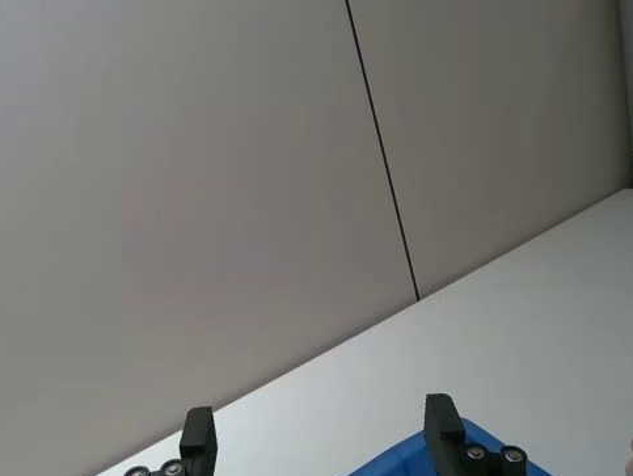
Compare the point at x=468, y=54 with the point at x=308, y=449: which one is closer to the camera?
The point at x=308, y=449.

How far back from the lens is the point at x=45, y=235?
44.9 centimeters.

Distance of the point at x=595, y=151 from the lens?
79.1 centimeters.

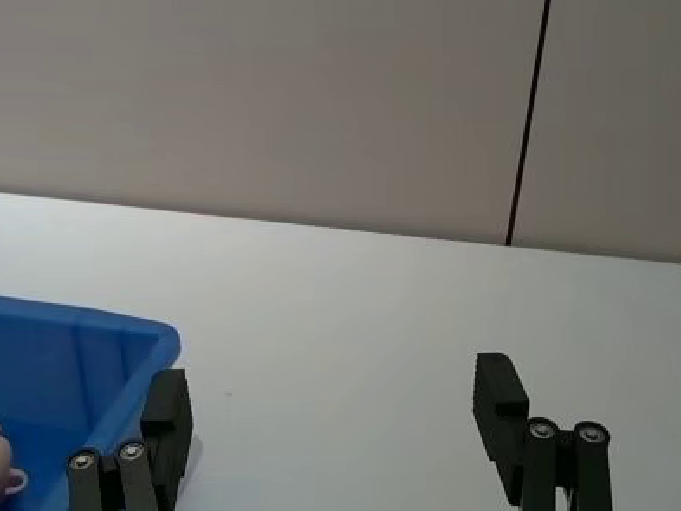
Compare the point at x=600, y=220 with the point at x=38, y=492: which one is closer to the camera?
The point at x=38, y=492.

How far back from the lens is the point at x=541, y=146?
52.9 centimeters.

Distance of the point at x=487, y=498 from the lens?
34.1 centimeters.

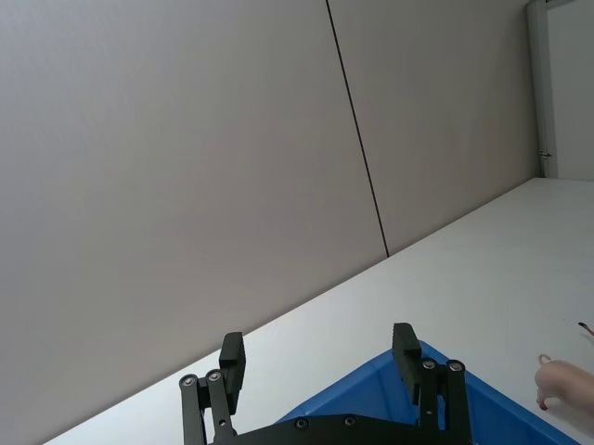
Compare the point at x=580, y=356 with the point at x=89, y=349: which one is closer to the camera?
The point at x=580, y=356.

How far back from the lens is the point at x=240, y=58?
49.9 centimeters.

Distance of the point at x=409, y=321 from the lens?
48.2 centimeters.

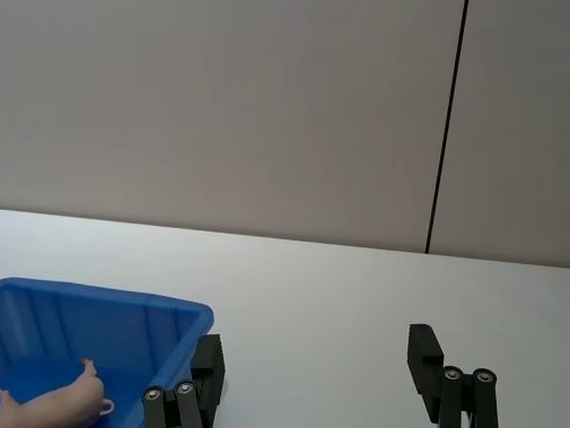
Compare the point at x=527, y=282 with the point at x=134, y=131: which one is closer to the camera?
The point at x=527, y=282.

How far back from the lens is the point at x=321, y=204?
56.6 centimeters.

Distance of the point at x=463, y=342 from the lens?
39.7 centimeters.

